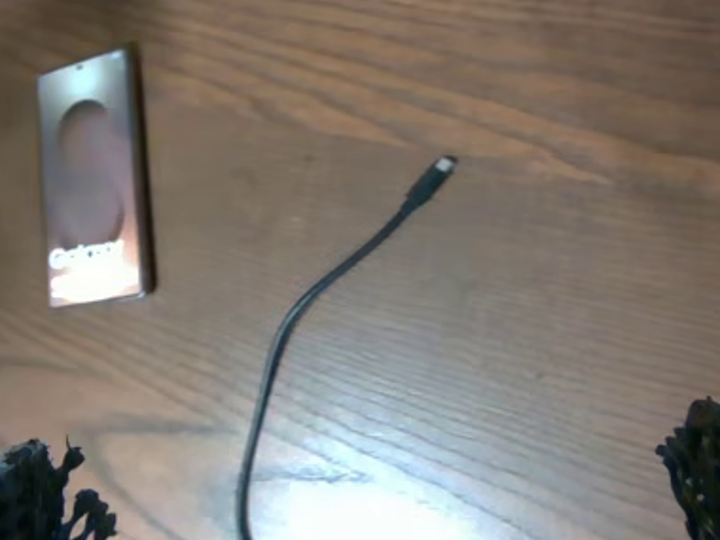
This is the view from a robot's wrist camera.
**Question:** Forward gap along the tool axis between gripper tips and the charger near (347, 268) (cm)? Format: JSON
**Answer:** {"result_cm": 23.4}

